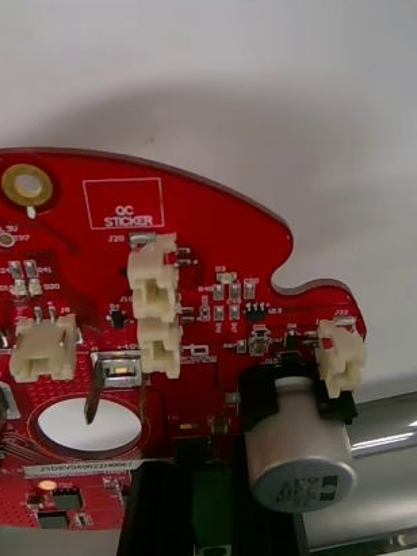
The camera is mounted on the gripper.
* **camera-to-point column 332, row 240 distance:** 4.7in
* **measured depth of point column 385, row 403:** 6.2in
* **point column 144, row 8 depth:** 3.3in
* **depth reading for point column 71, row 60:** 3.5in
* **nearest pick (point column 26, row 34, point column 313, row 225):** Point column 26, row 34
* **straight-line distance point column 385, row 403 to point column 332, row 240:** 2.5in
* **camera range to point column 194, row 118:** 3.8in
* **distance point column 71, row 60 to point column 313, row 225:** 2.4in
